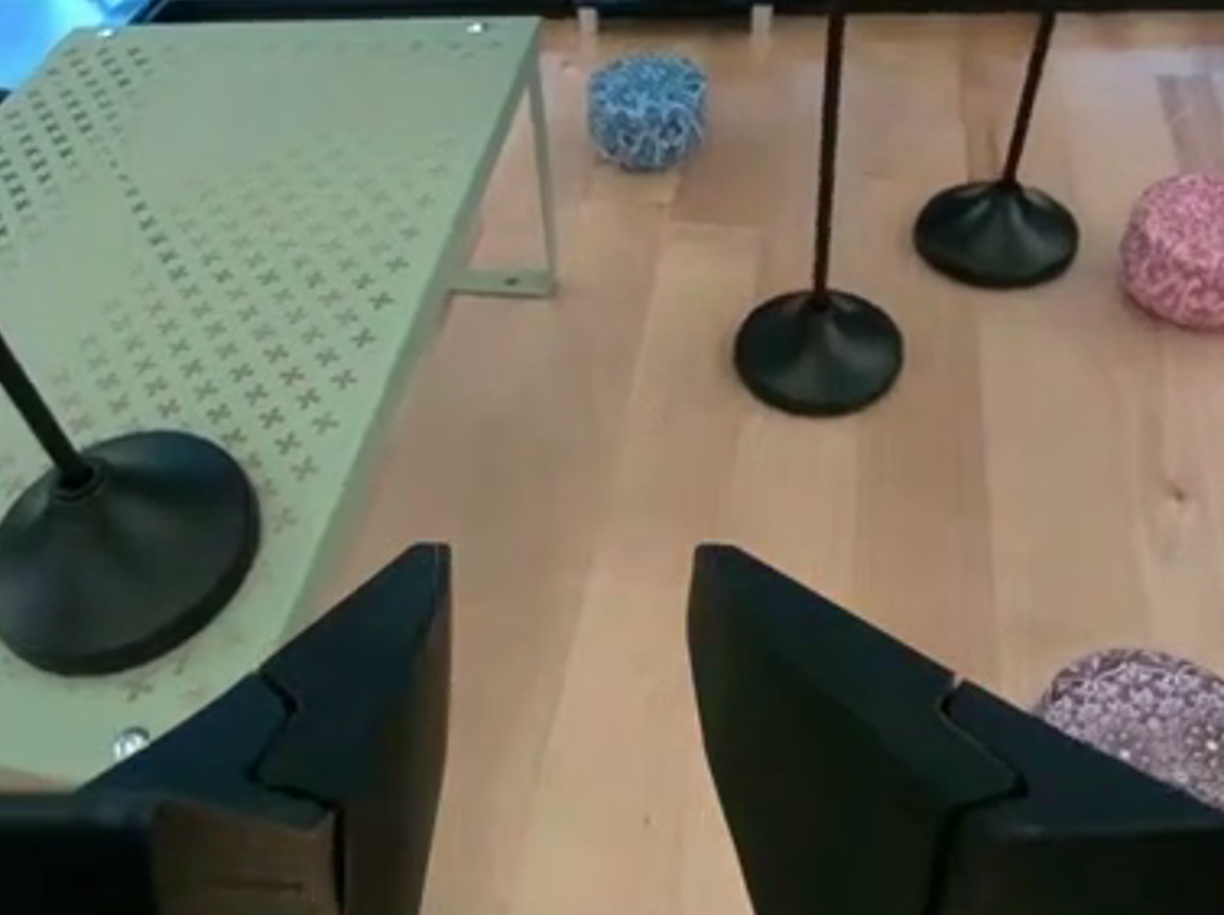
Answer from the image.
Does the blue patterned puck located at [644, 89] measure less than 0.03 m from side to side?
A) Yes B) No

B

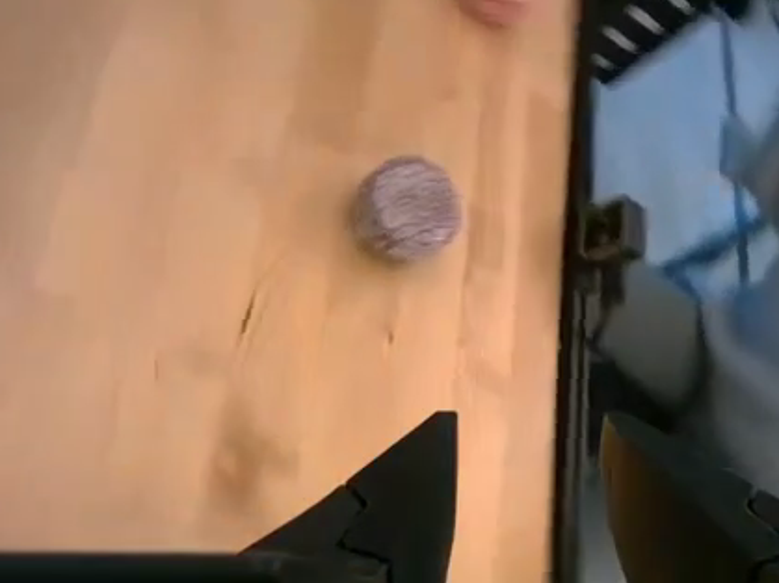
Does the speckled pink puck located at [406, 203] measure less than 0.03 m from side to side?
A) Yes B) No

B

